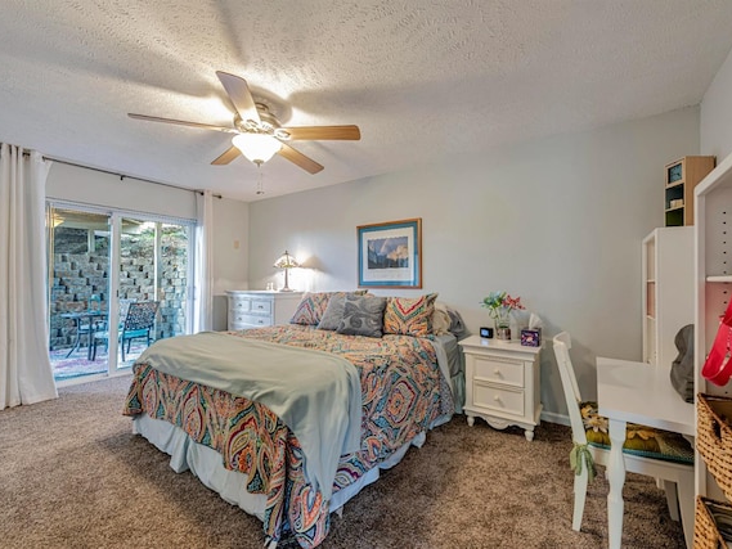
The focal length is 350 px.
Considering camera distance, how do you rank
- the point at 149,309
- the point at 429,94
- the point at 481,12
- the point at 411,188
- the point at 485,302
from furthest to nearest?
the point at 149,309 > the point at 411,188 > the point at 485,302 > the point at 429,94 > the point at 481,12

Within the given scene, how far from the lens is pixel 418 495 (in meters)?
1.86

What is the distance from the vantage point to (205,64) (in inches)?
75.5

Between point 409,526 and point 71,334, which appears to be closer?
point 409,526

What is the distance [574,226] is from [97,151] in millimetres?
4262

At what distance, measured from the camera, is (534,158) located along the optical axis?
288 cm

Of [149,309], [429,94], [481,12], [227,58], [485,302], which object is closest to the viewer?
[481,12]

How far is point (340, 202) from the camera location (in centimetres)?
421

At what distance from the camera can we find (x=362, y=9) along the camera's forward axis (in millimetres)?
1532

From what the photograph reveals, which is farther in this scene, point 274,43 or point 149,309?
point 149,309

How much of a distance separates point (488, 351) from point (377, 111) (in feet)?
6.41

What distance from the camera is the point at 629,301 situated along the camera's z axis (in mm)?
2486

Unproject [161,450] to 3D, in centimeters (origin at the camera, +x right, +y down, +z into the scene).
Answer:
(-135, 117, 234)

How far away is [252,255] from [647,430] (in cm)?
493

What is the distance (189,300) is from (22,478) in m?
2.85

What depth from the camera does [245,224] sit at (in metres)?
5.32

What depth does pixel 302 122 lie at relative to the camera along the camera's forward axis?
2.59 metres

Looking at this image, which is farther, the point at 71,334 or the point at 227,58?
the point at 71,334

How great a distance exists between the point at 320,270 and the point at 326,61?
110 inches

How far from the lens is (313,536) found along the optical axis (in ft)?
4.86

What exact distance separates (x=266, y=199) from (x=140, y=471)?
3731 millimetres

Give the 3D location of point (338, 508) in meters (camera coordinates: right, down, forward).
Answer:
(-0.13, 1.16, 1.72)

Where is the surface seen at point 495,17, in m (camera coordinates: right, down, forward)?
(0.59, -1.16, 1.55)
